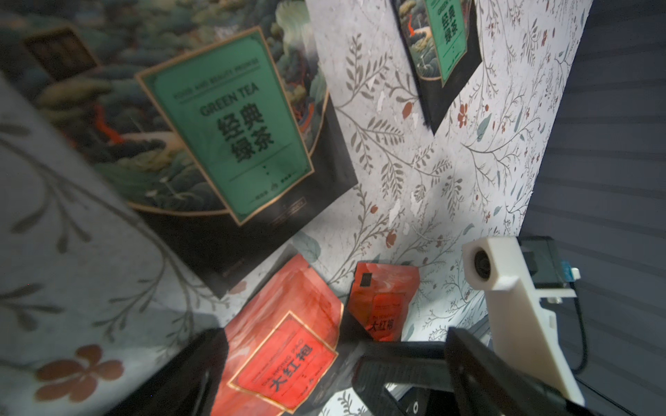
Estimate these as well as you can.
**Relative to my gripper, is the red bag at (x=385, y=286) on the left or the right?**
Right.

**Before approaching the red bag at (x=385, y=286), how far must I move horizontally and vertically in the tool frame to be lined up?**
0.037 metres right and 0.034 metres down.

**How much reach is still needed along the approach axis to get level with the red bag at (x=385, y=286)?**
Approx. 0.062 metres.

